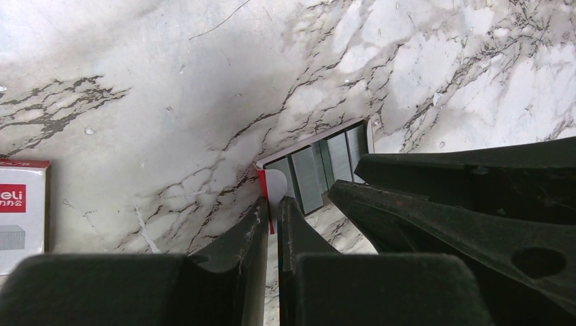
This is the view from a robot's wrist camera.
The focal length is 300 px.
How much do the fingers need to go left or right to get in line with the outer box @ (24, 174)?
It comes to 3.2 in to the left.
